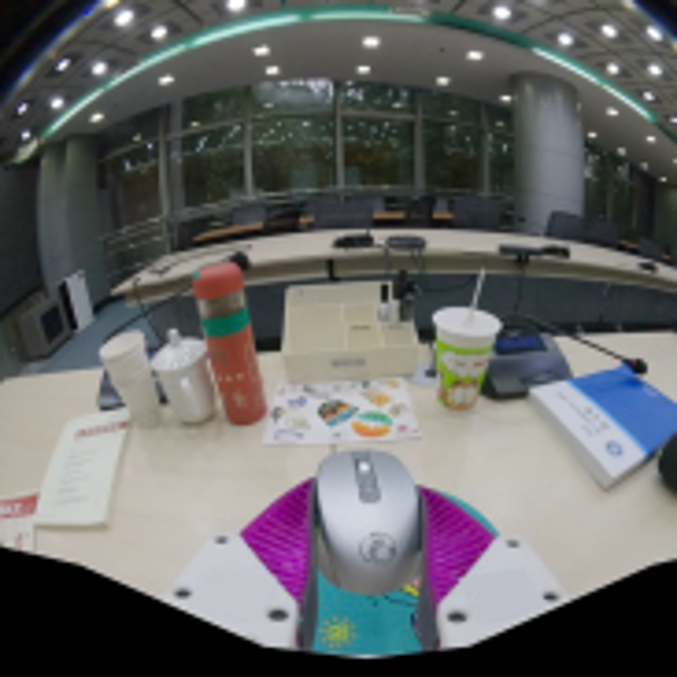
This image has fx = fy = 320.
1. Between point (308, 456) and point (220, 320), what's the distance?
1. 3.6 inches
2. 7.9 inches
2
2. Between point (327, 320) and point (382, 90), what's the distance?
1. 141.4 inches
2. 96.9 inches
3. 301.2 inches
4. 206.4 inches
4
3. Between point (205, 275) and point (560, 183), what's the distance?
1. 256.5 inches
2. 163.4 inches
2
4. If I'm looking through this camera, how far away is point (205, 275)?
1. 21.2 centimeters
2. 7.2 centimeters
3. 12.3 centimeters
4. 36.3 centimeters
4
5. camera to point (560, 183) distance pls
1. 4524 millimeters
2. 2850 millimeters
2
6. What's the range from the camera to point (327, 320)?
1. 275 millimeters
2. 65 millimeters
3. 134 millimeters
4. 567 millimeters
4
